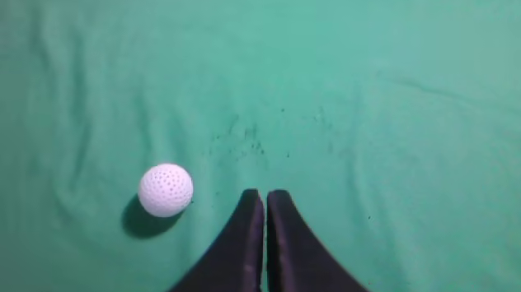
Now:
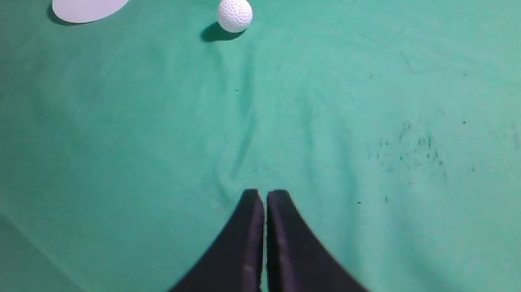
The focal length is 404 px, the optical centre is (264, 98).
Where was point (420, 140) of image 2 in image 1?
[247, 131]
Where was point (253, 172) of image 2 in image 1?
[91, 185]
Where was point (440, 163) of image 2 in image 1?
[262, 151]
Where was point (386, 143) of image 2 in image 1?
[217, 138]
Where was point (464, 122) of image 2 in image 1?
[282, 110]
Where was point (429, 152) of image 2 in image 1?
[254, 142]
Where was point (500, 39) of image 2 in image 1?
[317, 19]
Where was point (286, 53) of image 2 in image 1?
[120, 44]
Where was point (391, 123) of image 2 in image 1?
[222, 117]
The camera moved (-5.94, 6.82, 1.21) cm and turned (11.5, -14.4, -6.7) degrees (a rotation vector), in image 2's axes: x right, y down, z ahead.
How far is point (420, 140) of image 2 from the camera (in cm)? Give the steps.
Match in image 1: (247, 131)
Lens distortion: small
Corrected for the turn = (247, 131) rotated by (-11.5, 14.4, 6.7) degrees = (342, 221)
Disparity in y = 221 - 140 = 81 px
Pixels from centre = 221 - 98 = 123 px
Depth = (focal length · move down - pixels from centre · move ahead) / disparity = (404 · 6.82 - 123 · 1.21) / 81 = (2755.28 - 148.83) / 81 = 2606.45 / 81 = 32.2 cm
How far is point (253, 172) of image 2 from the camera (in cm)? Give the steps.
Match in image 1: (91, 185)
Lens distortion: small
Corrected for the turn = (91, 185) rotated by (-11.5, 14.4, 6.7) degrees = (182, 250)
Disparity in y = 250 - 172 = 78 px
Pixels from centre = 250 - 98 = 152 px
Depth = (focal length · move down - pixels from centre · move ahead) / disparity = (404 · 6.82 - 152 · 1.21) / 78 = (2755.28 - 183.92) / 78 = 2571.36 / 78 = 33.0 cm
